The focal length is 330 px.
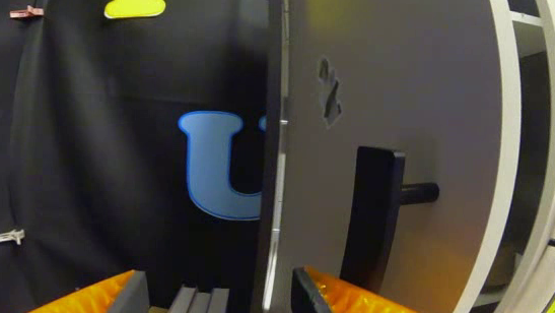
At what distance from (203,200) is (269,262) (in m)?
0.54

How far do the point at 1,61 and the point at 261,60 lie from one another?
0.71 meters

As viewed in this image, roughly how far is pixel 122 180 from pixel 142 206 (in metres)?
0.10

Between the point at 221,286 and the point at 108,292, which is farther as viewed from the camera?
the point at 221,286

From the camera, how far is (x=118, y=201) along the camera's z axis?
83.2 cm

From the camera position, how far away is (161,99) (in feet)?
2.69

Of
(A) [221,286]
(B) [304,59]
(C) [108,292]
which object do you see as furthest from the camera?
(A) [221,286]

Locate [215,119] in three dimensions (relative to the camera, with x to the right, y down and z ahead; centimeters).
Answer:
(-16.4, -11.1, 84.6)

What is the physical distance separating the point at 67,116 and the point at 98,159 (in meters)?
0.16

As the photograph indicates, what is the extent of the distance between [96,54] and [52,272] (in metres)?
0.76

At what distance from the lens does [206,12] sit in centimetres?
80.2

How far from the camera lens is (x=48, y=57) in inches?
27.50

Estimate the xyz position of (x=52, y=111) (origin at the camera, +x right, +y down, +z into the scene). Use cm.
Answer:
(-61.5, -12.9, 72.8)

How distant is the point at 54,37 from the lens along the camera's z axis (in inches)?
27.22

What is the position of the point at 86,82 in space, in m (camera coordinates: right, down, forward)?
(-0.518, -0.222, 0.755)

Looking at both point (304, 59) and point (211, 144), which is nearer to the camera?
point (304, 59)

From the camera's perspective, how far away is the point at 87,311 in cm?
9.4

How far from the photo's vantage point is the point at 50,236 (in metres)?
0.75

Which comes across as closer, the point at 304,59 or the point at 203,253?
the point at 304,59

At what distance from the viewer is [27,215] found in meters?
0.70

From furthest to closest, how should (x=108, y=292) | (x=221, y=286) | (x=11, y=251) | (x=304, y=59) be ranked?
(x=221, y=286)
(x=11, y=251)
(x=304, y=59)
(x=108, y=292)

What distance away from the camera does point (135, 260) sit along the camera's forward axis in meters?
0.86

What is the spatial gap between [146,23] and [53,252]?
819mm
